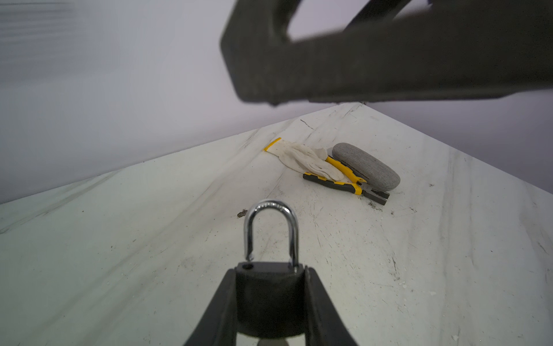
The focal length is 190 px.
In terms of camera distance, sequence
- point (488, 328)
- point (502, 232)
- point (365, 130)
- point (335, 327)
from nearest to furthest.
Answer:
point (335, 327) → point (488, 328) → point (502, 232) → point (365, 130)

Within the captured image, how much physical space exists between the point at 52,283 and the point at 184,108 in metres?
0.390

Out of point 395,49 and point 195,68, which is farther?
point 195,68

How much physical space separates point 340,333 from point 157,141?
1.892ft

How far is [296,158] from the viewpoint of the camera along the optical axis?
47.8 centimetres

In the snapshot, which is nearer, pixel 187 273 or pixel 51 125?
pixel 187 273

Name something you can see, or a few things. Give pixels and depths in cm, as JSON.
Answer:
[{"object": "white glove", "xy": [301, 157], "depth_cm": 47.7}, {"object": "grey oval case", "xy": [366, 166], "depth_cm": 42.0}, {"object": "black padlock", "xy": [271, 299], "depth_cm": 8.5}]

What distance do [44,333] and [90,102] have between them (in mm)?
383

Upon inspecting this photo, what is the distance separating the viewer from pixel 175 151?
0.557 m

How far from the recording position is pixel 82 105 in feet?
1.351

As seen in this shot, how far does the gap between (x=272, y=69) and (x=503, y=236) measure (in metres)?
0.514

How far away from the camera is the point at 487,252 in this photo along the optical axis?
31.6cm

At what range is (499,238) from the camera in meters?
0.333

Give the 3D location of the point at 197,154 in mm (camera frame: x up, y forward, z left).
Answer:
(40, 521, 199)

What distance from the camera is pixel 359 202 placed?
39.4cm

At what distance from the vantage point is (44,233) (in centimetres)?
35.3

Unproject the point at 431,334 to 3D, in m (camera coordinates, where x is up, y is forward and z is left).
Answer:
(-0.190, 0.242, -0.198)

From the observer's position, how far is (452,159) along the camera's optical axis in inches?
19.32
